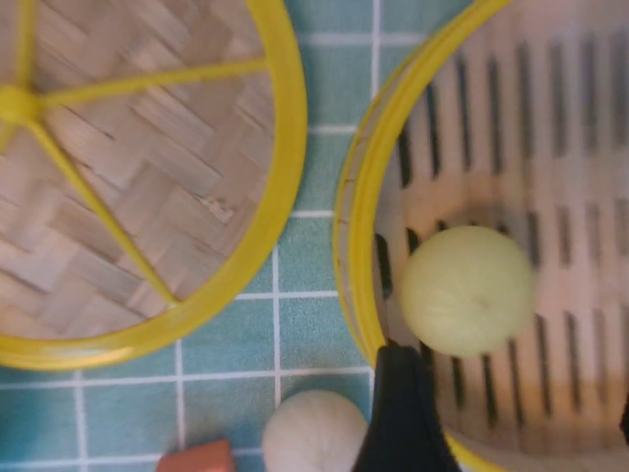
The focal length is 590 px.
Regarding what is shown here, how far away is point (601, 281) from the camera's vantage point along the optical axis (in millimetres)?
286

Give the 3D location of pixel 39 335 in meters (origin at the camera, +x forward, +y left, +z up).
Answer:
(0.256, 0.120, -0.044)

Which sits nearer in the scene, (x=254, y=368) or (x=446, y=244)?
(x=446, y=244)

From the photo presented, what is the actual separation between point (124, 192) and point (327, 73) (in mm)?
104

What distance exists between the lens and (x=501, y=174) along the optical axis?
27.3 cm

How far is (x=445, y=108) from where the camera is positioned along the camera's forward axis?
25.8cm

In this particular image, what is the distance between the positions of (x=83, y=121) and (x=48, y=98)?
0.048 feet

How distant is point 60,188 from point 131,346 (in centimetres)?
7.6

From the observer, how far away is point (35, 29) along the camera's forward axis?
21.8cm

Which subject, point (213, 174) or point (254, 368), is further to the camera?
point (254, 368)

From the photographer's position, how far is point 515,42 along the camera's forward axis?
0.249 metres

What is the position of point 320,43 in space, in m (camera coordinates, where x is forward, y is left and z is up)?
(0.266, -0.003, 0.086)

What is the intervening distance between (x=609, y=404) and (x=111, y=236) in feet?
0.800

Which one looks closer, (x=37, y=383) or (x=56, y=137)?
(x=56, y=137)

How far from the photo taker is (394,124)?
21.4cm

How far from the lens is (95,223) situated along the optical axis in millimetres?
243

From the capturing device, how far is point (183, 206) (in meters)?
0.249

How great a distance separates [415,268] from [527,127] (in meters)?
0.089

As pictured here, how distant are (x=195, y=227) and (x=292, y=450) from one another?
4.22 inches

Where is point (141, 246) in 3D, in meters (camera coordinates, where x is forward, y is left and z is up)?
(0.250, 0.073, -0.005)

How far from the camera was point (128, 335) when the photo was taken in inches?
10.26
